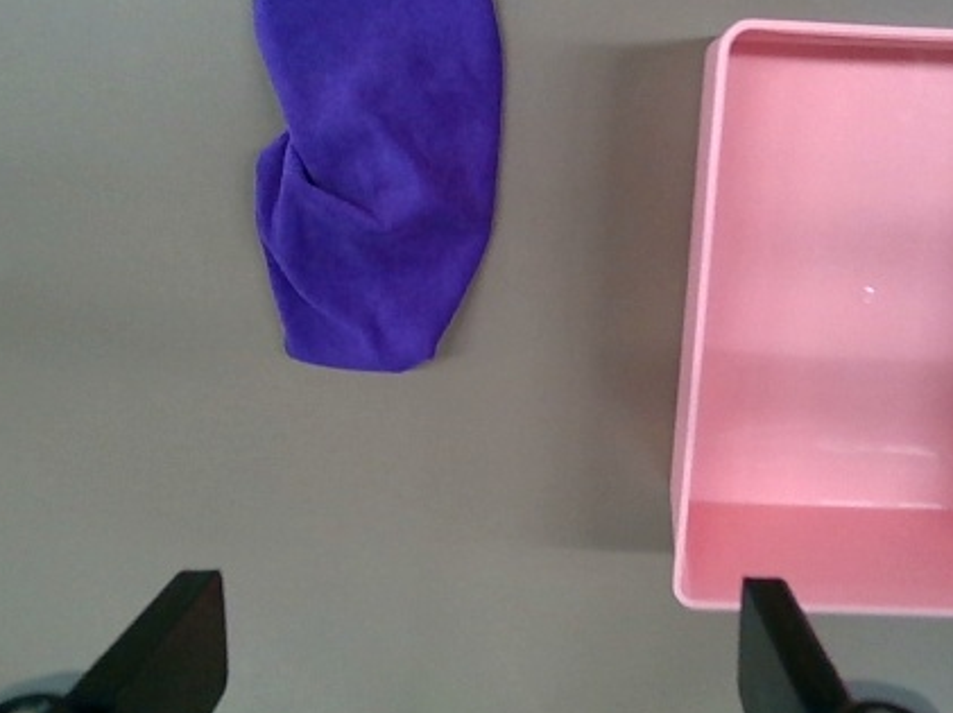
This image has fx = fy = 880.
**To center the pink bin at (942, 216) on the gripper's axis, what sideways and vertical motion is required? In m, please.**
It's 0.251 m right and 0.053 m up.

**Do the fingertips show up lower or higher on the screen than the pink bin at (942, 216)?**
In the picture, the fingertips appear lower than the pink bin at (942, 216).

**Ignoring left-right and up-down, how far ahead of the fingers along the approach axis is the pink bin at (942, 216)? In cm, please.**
It's 36.8 cm.

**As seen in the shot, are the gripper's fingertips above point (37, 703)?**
Yes.

